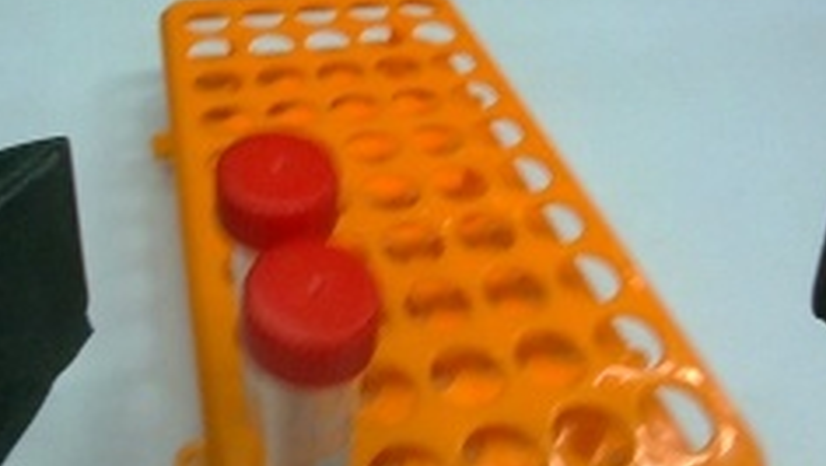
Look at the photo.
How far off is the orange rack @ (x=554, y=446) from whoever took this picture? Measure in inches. 6.8 in
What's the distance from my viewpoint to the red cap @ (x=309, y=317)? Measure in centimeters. 10.1 cm
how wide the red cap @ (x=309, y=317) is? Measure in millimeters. 18 mm
